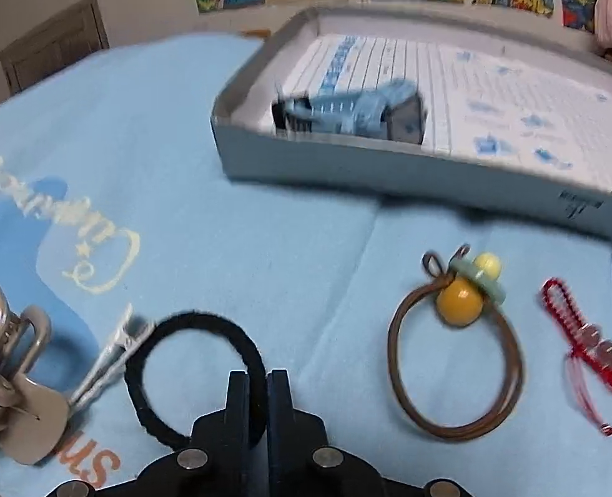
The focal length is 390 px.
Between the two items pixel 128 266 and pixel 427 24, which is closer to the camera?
pixel 128 266

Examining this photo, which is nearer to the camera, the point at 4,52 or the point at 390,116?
the point at 390,116

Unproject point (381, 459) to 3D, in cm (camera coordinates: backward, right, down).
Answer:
(-8.9, 2.1, 5.4)

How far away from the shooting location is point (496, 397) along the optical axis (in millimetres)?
100

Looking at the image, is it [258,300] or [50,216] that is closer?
[258,300]

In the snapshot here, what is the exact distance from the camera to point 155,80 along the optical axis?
27.4 cm

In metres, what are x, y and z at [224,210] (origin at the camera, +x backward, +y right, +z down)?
(-0.188, -0.040, -0.019)

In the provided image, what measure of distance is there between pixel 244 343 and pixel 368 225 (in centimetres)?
8.2

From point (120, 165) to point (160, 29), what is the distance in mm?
1255

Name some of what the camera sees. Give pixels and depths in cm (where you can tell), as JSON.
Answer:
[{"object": "brown band", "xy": [454, 364]}, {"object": "box wall", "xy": [435, 177], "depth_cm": 16.6}, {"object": "small clip", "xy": [110, 364], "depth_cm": 12.1}, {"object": "black band", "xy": [185, 320]}, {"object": "red cord", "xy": [587, 354]}]

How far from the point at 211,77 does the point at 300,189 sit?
0.148m

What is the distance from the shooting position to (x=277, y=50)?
275 mm

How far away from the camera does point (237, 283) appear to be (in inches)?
5.93

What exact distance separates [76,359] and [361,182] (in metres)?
0.147

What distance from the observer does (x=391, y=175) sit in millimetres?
172

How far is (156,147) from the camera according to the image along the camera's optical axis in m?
0.226

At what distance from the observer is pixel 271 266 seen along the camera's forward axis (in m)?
0.157

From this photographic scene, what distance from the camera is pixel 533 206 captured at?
159mm
